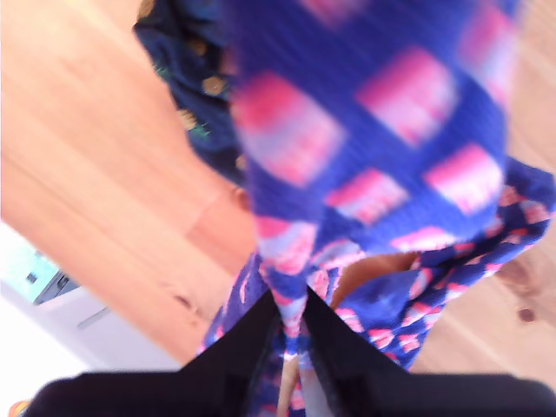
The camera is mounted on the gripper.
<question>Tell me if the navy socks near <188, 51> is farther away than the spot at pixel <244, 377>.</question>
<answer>yes</answer>
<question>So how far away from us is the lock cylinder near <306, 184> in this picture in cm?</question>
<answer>No lock cylinder in view, so I can't say.</answer>
